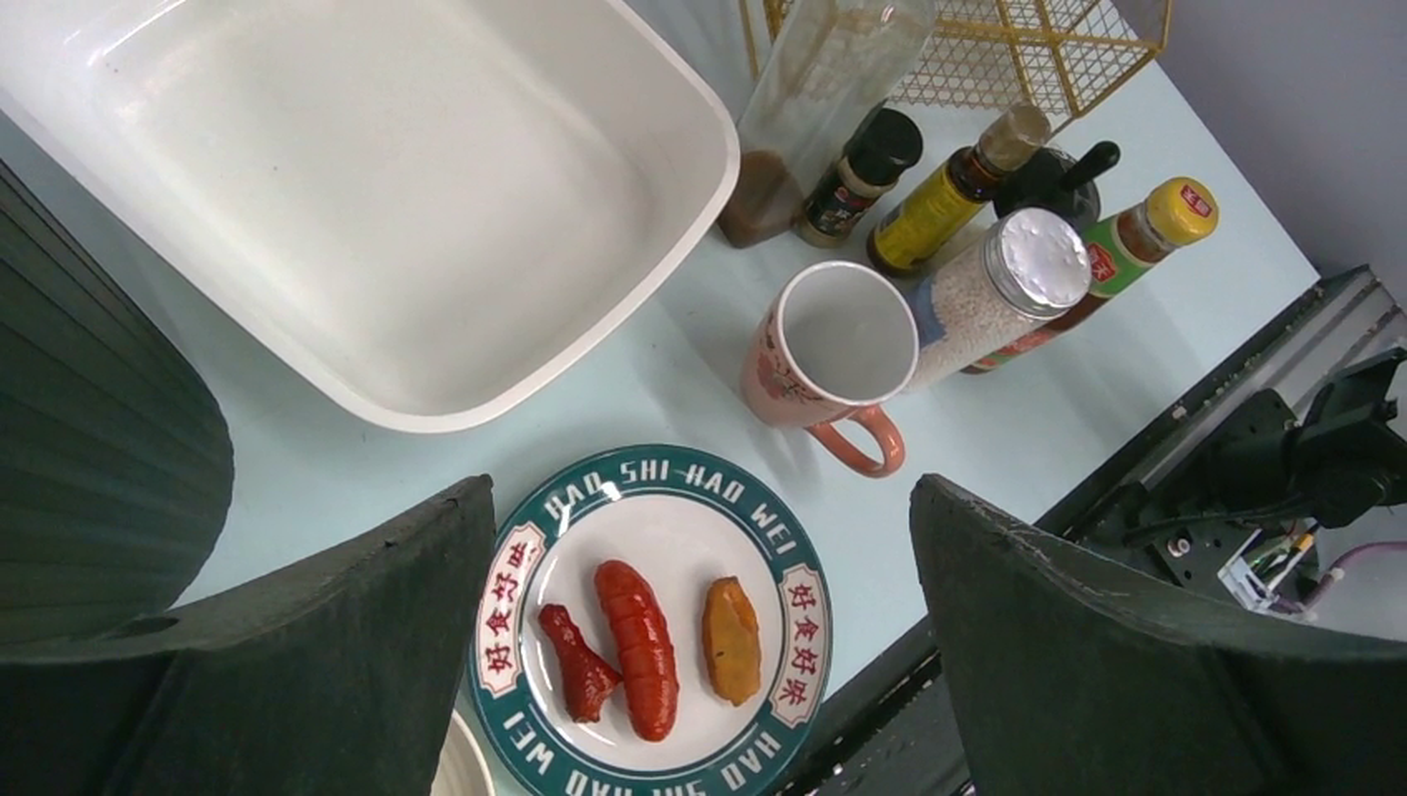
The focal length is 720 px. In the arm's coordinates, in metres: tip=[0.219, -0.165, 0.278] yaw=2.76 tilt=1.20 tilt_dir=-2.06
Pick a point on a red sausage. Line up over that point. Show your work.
Red sausage: at (637, 649)
Where the gripper would land: (583, 577)
Offset right in the picture: about 0.027 m
Offset up in the picture: about -0.038 m
Picture right, in the arm's axes = (cos(yaw), sin(yaw)) = (cos(2.76), sin(2.76)) = (-0.928, 0.372)
Picture up, in the arm's axes = (-sin(yaw), cos(yaw)) = (-0.372, -0.928)
Move = offset right * picture right + offset up * picture up = 0.027 * (-0.928, 0.372) + (-0.038) * (-0.372, -0.928) = (-0.011, 0.045) m
Goal = tip + move = (0.219, -0.165) + (-0.011, 0.045) = (0.208, -0.120) m
Distance to move = sqrt((-0.011)^2 + 0.045^2) = 0.046 m
Lined up to begin with (within 0.02 m)? 0.046 >= 0.02, so no
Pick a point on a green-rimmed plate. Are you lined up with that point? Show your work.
Green-rimmed plate: at (664, 470)
Where the gripper would land: (583, 577)
Offset right in the picture: about 0.043 m
Offset up in the picture: about 0.060 m
Picture right, in the arm's axes = (cos(yaw), sin(yaw)) = (cos(2.76), sin(2.76)) = (-0.928, 0.372)
Picture up, in the arm's axes = (-sin(yaw), cos(yaw)) = (-0.372, -0.928)
Move = offset right * picture right + offset up * picture up = 0.043 * (-0.928, 0.372) + 0.060 * (-0.372, -0.928) = (-0.062, -0.040) m
Goal = tip + move = (0.219, -0.165) + (-0.062, -0.040) = (0.157, -0.205) m
Distance to move = sqrt((-0.062)^2 + (-0.040)^2) = 0.074 m
Lined up (within 0.02 m)? 0.074 >= 0.02, so no
